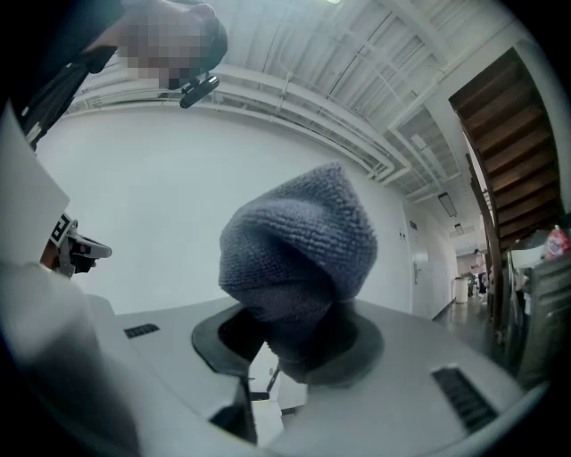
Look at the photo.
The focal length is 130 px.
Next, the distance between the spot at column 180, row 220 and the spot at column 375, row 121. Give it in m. Measured point to point, the spot at column 180, row 220 and the spot at column 375, row 121 are 2.100 m apart.
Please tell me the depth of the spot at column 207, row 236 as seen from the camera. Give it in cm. The z-distance from the camera to the spot at column 207, row 236 is 75.2 cm.
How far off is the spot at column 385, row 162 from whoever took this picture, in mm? In camera coordinates, the spot at column 385, row 162 has a depth of 1337 mm.
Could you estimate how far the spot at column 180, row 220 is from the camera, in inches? From the viewpoint of this photo, the spot at column 180, row 220 is 28.1 in away.
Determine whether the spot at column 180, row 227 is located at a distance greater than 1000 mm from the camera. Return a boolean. false
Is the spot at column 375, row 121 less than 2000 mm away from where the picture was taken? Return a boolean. true
